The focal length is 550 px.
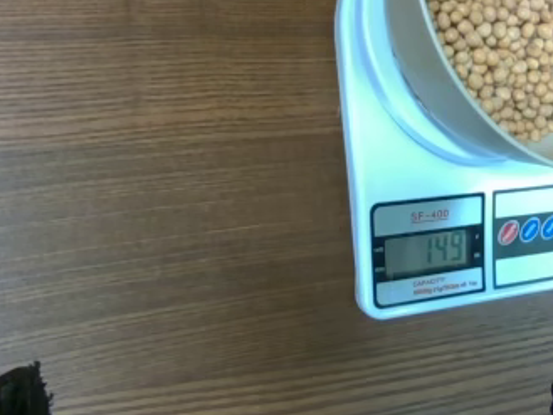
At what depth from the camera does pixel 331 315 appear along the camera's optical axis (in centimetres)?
28.9

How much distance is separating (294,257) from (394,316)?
0.197 feet

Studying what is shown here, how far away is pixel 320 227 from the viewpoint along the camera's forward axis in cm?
28.8

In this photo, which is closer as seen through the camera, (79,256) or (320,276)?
(79,256)

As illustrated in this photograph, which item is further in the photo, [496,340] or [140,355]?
[496,340]

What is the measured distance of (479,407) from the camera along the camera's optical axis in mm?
308

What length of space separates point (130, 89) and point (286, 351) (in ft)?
0.50

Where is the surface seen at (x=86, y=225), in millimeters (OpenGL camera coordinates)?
(-89, -9, -263)

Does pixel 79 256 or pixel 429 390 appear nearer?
pixel 79 256

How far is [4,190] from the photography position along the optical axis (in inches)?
10.04

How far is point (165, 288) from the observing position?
270mm

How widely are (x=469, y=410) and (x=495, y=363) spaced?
31 mm

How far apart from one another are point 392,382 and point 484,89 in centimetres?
16.2

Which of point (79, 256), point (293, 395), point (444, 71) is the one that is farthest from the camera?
point (293, 395)

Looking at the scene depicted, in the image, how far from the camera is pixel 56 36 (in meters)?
0.26

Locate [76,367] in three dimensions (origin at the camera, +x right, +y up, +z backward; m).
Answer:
(-0.093, -0.074, -0.260)

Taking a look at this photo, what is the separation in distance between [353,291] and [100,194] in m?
0.14

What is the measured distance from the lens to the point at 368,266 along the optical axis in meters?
0.27

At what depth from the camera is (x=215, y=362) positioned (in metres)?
0.28

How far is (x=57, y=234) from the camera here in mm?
260

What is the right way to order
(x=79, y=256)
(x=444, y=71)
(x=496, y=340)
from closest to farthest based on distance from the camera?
(x=444, y=71) < (x=79, y=256) < (x=496, y=340)

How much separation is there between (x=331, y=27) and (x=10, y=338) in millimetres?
220

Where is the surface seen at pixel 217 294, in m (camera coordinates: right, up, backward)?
(-0.029, -0.044, -0.275)
